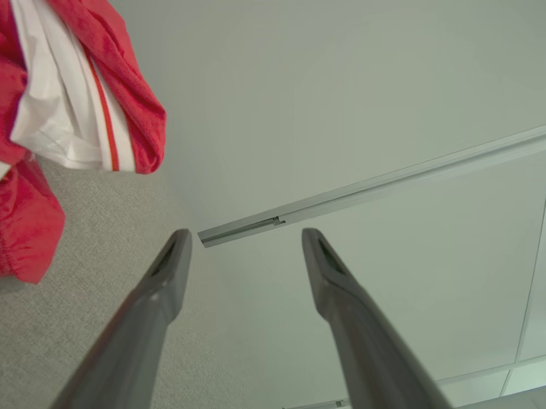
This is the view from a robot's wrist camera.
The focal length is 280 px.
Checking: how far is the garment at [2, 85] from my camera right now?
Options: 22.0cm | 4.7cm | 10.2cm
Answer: 10.2cm
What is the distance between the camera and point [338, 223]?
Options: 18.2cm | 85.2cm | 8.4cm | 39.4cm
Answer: 85.2cm
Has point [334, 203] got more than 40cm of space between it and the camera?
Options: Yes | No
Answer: Yes
